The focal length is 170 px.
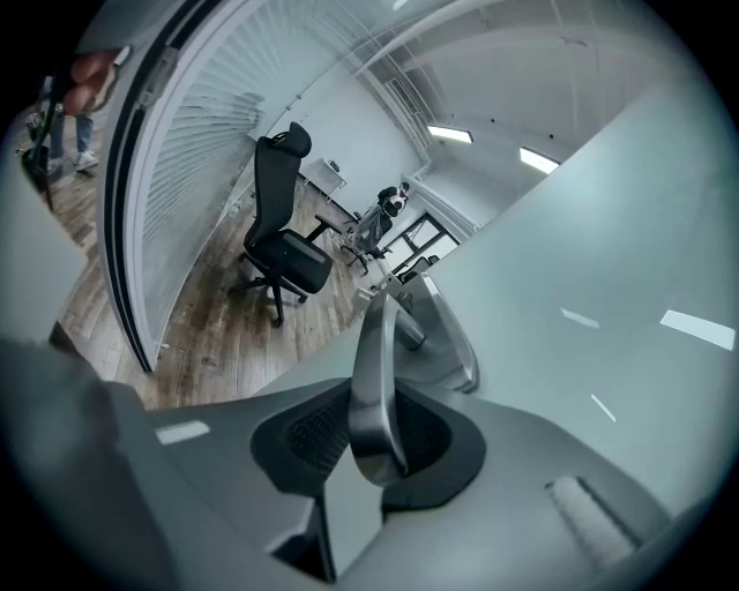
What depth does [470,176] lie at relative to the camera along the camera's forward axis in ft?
9.803

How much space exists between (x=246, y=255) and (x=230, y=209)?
718mm

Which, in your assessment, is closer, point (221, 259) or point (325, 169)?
point (221, 259)

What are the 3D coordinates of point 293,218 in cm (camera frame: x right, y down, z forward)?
(-113.0, -108.6, 231.5)

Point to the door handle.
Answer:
(372, 348)

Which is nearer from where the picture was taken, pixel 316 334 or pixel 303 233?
pixel 316 334

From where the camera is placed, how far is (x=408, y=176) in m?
3.750

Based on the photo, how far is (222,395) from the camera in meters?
0.669

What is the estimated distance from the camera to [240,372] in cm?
82.4

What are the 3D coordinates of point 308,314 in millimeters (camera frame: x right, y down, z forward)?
(-571, 200, 1538)

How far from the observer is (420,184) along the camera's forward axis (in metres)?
3.466

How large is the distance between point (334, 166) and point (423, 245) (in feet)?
8.798

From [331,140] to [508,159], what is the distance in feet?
11.159

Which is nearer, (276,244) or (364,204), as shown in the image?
(276,244)

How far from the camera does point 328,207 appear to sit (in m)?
3.704

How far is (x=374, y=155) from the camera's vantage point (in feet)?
11.091

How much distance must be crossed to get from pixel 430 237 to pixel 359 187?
207.4cm

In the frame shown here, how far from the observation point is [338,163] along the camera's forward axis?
3360 mm
